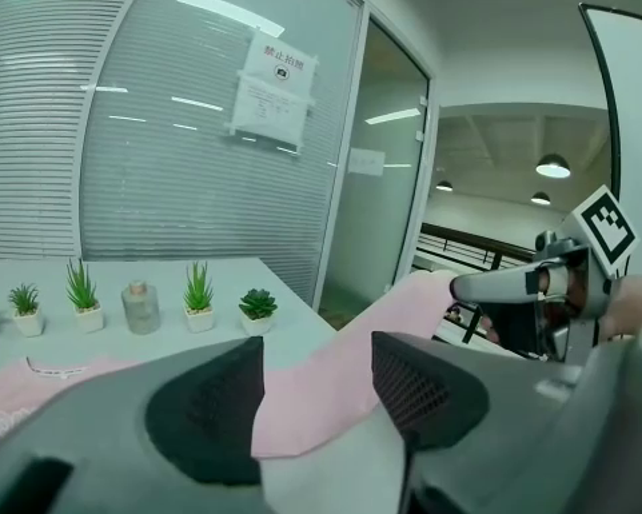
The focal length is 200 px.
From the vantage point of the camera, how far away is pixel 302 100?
749 mm

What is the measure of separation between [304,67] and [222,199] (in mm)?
718

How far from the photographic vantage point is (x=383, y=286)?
1870 mm

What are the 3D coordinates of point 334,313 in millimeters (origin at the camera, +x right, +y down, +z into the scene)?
(122, 512, 1809)

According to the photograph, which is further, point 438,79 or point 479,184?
point 479,184

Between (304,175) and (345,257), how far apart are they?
2.804ft

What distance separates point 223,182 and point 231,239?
239 millimetres

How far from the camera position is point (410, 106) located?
1.359m

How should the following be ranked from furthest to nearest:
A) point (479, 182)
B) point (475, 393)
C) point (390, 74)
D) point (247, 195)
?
point (479, 182)
point (390, 74)
point (247, 195)
point (475, 393)

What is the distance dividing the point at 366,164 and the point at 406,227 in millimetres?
678

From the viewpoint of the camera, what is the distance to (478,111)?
4.186ft

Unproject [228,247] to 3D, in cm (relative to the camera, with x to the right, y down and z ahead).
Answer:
(-38.9, -3.6, 80.3)

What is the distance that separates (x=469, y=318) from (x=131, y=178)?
2.517 meters

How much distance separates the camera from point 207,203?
694 mm

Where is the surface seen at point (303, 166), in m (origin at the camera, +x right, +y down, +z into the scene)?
(-0.081, -0.429, 0.889)

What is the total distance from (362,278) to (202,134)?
5.065 feet

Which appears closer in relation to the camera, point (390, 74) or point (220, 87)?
point (220, 87)

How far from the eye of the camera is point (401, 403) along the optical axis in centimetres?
7.1

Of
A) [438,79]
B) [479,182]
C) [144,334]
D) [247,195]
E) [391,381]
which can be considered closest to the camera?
[391,381]

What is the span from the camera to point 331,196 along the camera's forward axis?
1040mm

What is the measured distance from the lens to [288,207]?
91.8cm

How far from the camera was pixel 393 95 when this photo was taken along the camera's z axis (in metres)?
1.245

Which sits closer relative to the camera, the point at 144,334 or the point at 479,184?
the point at 144,334
